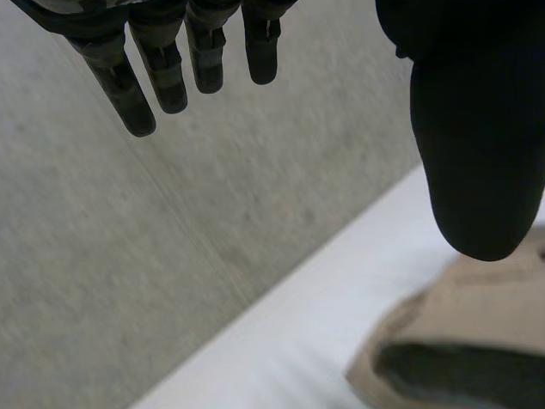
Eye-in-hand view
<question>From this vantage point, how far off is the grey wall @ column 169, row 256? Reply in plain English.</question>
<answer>The camera depth at the grey wall @ column 169, row 256 is 61.6 centimetres.</answer>
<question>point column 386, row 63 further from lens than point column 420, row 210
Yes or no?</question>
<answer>Yes</answer>
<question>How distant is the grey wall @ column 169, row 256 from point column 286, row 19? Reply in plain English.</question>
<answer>Going straight from point column 286, row 19 to the grey wall @ column 169, row 256 covers 55.8 centimetres.</answer>
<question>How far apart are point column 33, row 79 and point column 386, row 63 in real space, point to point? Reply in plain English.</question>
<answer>From point column 33, row 79 to point column 386, row 63 it is 74.0 centimetres.</answer>
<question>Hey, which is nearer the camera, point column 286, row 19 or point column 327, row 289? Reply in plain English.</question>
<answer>Looking at point column 286, row 19 and point column 327, row 289, the camera sits closer to point column 327, row 289.</answer>
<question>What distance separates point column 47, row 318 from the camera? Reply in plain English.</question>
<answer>In camera coordinates, point column 47, row 318 has a depth of 54.1 centimetres.</answer>
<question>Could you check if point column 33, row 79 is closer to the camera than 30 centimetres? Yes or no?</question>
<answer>No</answer>
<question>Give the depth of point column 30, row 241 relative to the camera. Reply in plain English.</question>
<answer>The estimated depth of point column 30, row 241 from the camera is 53.9 centimetres.</answer>
